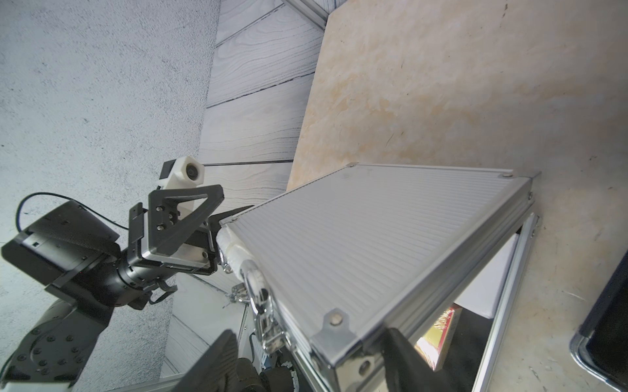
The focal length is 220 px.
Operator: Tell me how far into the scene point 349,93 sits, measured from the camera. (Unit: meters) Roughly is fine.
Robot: 0.43
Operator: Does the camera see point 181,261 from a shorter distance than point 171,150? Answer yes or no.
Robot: yes
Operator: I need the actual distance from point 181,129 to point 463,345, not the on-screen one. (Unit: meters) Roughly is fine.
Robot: 0.65
